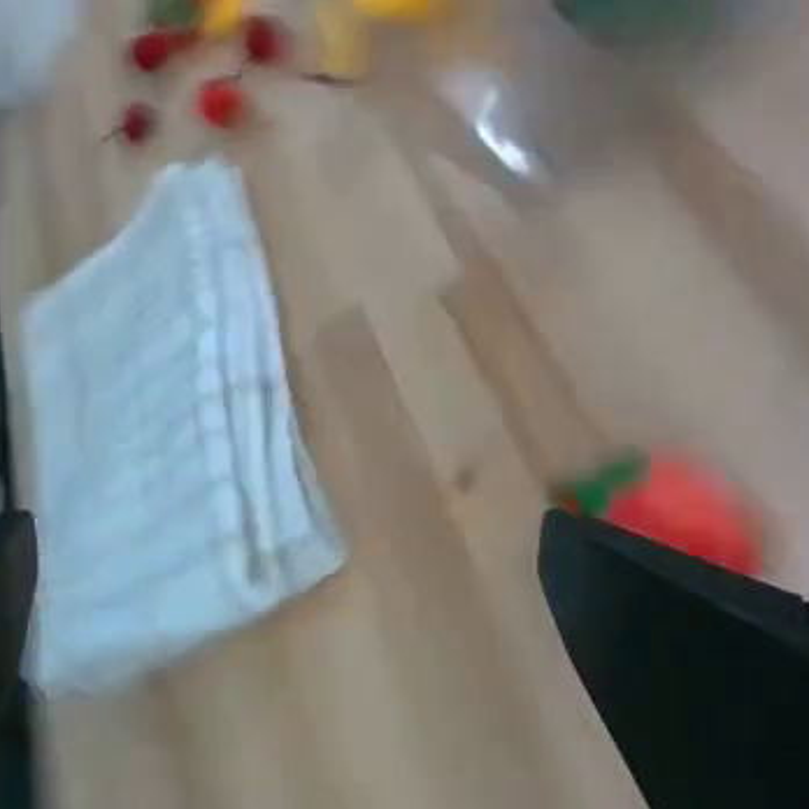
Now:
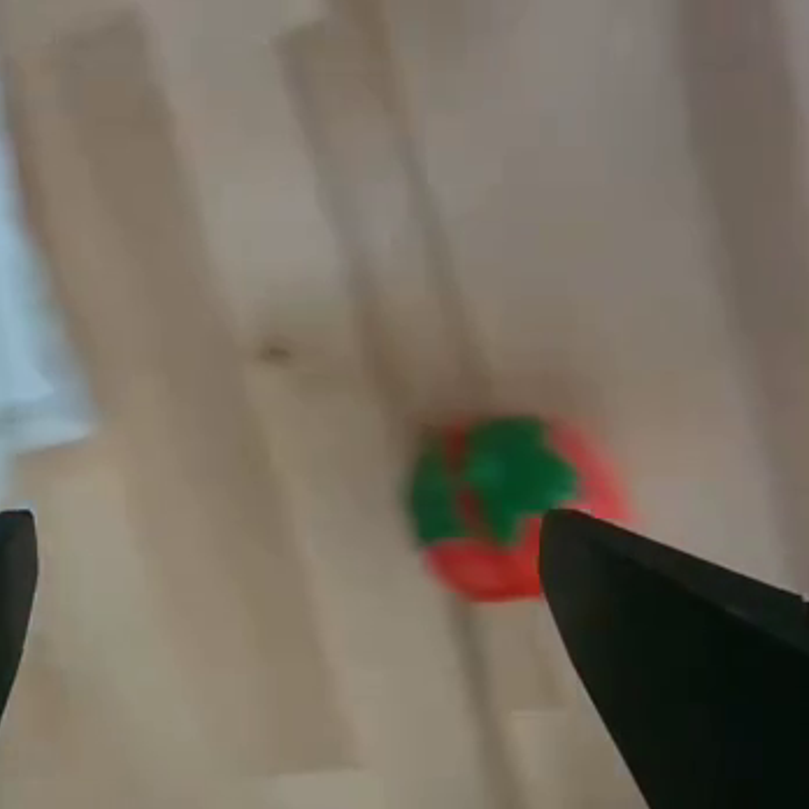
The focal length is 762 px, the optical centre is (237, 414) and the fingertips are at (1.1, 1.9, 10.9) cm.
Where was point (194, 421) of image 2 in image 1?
[415, 542]
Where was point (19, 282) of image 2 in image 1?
[296, 465]
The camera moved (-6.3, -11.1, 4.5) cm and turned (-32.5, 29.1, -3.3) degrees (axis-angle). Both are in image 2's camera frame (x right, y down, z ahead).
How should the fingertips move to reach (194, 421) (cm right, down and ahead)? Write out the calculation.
In image 1: (415, 542)
Lens distortion: small
Corrected for the turn = (415, 542) rotated by (32.5, -29.1, 3.3) degrees = (12, 78)
Shift in y = 78 - 421 = -343 px
Pixels from centre = 78 - 414 = -336 px
Depth = (focal length × move down - pixels from centre × move ahead) / shift = (762 × (-11.1) - (-336) × 4.5) / (-343) = (-8458.2 - (-1512)) / (-343) = -6946.2 / (-343) = 20.3 cm
Right of the camera = (x - centre x) × depth / focal length = (194 - 237) × 20.3 / 762 = -1.1 cm
Down from the camera = (y - centre y) × depth / focal length = (421 - 414) × 20.3 / 762 = 0.2 cm
From the fingertips = (right, down, depth) - fingertips = (-1.1, 0.2, 20.3) - (1.1, 1.9, 10.9) = (-2.2, -1.7, 9.4) cm
Would closing now pinch that exact spot? no
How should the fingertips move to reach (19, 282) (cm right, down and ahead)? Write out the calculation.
In image 1: (296, 465)
Lens distortion: small
Corrected for the turn = (296, 465) rotated by (32.5, -29.1, 3.3) degrees = (-136, -44)
Shift in y = -44 - 282 = -326 px
Pixels from centre = -44 - 414 = -458 px
Depth = (focal length × move down - pixels from centre × move ahead) / shift = (762 × (-11.1) - (-458) × 4.5) / (-326) = (-8458.2 - (-2061)) / (-326) = -6397.2 / (-326) = 19.6 cm
Right of the camera = (x - centre x) × depth / focal length = (19 - 237) × 19.6 / 762 = -5.6 cm
Down from the camera = (y - centre y) × depth / focal length = (282 - 414) × 19.6 / 762 = -3.4 cm
From the fingertips = (right, down, depth) - fingertips = (-5.6, -3.4, 19.6) - (1.1, 1.9, 10.9) = (-6.7, -5.3, 8.7) cm
Would closing now pinch that exact spot? no
